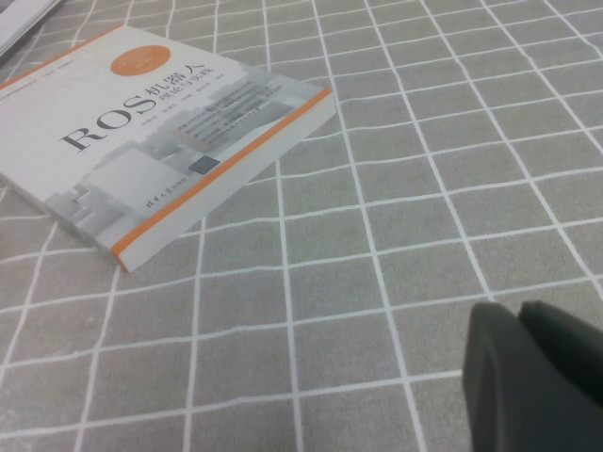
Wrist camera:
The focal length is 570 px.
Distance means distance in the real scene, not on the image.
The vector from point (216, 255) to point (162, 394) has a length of 0.082 meters.
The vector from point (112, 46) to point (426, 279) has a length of 0.342 meters.
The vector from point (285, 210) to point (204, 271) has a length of 0.059 meters.
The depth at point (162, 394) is 0.250 meters.
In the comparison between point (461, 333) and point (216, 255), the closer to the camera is point (461, 333).
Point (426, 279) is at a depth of 0.268 meters.
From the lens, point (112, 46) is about 0.472 meters away.
